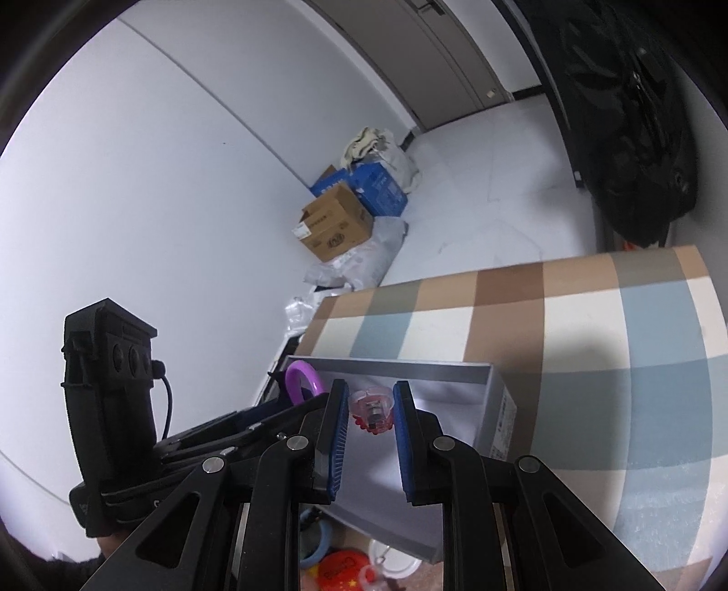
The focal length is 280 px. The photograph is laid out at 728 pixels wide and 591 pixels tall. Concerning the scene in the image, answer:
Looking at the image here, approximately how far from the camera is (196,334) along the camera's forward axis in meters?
0.864

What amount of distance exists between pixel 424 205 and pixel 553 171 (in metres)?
0.642

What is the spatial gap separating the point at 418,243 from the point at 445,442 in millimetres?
1101

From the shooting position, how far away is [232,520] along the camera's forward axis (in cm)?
5.4

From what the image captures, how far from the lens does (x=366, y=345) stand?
0.286 metres

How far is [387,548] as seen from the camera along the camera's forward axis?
0.461ft

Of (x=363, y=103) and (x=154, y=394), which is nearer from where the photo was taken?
(x=154, y=394)

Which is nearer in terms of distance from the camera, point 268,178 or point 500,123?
point 268,178

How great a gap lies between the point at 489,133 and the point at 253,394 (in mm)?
1896

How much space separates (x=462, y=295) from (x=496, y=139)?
61.21 inches

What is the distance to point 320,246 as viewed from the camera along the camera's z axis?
1148 mm

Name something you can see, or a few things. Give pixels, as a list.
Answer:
- small red-and-clear trinket [371, 409]

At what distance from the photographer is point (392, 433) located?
0.659ft

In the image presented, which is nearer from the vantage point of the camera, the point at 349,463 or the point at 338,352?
the point at 349,463

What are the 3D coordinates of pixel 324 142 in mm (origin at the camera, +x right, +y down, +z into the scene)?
(-266, -975, 1351)

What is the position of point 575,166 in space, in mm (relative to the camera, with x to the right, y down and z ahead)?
(683, -499, 652)

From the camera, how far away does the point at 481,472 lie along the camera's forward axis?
61 mm

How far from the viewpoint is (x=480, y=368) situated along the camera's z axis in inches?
5.05
